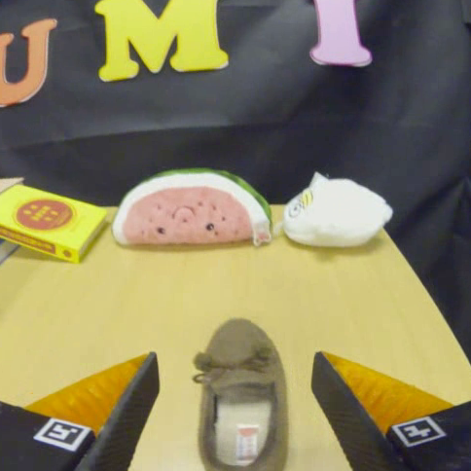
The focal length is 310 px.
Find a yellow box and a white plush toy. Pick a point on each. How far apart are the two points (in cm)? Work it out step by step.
Yellow box: at (41, 222), depth ≈ 54.8 cm
White plush toy: at (338, 212), depth ≈ 52.4 cm
Offset in the image plane ≈ 58.0 cm
Depth offset = 54.8 - 52.4 = 2.4 cm
Straight-line distance = √(offset in the image plane² + depth offset²) = √(58.0² + 2.4²) = 58.0 cm
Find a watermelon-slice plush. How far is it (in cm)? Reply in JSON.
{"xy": [192, 210], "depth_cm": 55.6}
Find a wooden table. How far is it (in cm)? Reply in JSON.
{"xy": [158, 303], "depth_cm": 43.8}
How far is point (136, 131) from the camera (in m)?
0.793
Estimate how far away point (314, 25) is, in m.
0.645
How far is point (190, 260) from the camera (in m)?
0.563
